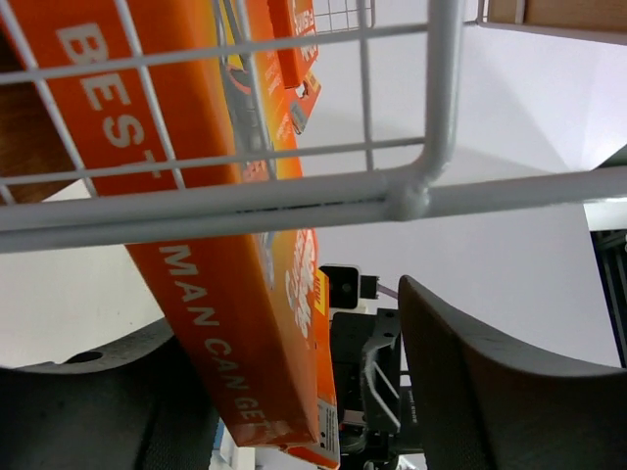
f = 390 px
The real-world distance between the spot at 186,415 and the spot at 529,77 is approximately 77.4cm.
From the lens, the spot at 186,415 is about 9.1cm away.
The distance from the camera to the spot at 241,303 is 7.6cm.
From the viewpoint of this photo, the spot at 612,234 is 241.3cm away.
